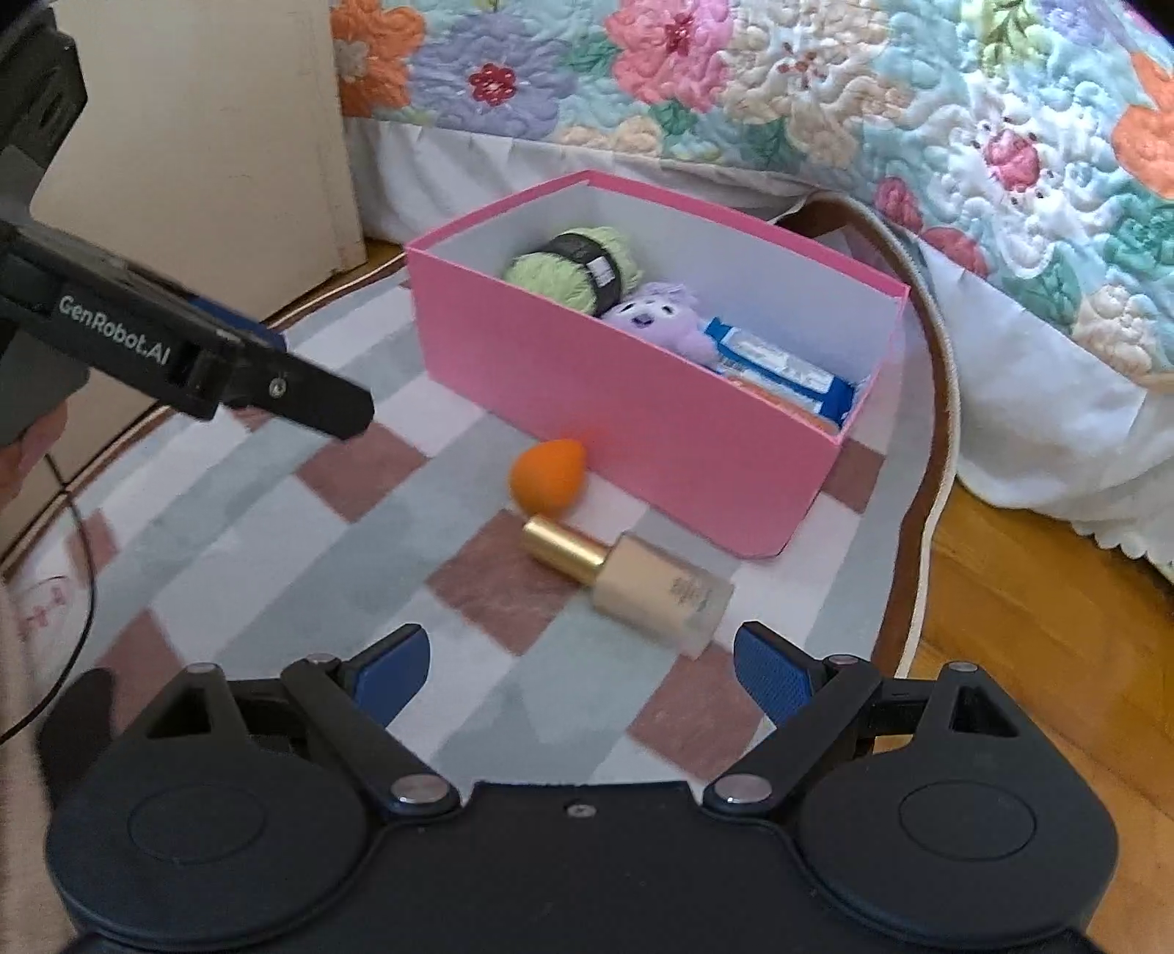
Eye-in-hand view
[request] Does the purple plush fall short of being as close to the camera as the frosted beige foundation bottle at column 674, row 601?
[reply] yes
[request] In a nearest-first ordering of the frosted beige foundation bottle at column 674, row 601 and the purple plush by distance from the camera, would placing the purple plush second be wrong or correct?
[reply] correct
